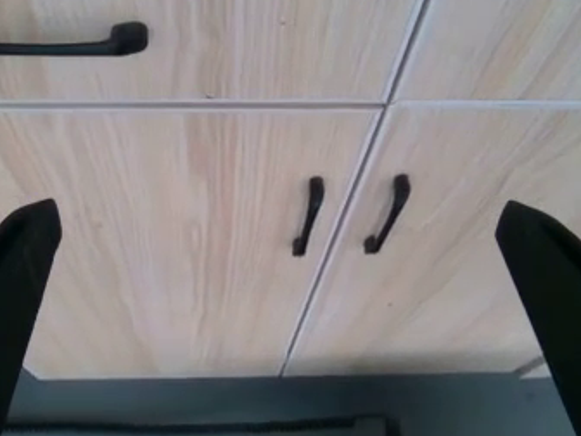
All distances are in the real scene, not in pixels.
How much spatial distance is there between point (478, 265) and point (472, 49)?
1.080 ft

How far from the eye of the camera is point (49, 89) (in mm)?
363

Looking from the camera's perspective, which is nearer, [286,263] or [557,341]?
[557,341]

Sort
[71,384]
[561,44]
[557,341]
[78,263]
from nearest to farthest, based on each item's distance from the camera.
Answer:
1. [557,341]
2. [561,44]
3. [78,263]
4. [71,384]

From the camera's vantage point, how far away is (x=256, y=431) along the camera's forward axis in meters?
0.962

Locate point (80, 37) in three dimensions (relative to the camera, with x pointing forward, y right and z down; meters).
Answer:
(0.329, -0.122, -0.105)

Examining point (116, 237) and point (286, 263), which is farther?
point (286, 263)

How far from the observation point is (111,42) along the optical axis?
0.319 metres

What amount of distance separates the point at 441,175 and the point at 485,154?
3.7cm

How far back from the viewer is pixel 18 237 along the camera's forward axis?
0.351ft

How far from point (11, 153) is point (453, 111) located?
32.1 centimetres

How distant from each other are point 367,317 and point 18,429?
61.1 centimetres

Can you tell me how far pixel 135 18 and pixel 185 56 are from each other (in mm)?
39

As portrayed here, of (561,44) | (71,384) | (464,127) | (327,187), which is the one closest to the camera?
(561,44)

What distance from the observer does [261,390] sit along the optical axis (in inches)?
39.22

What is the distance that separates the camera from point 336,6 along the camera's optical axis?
329 millimetres

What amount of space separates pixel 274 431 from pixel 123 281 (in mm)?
484

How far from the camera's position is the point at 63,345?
30.45 inches

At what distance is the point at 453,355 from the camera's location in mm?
934

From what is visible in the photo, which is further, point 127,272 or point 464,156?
point 127,272

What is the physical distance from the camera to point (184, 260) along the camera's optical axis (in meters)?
0.581

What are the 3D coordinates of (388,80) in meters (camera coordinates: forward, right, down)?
(0.384, 0.063, -0.089)

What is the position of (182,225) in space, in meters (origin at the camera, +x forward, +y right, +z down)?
(0.522, -0.099, 0.007)
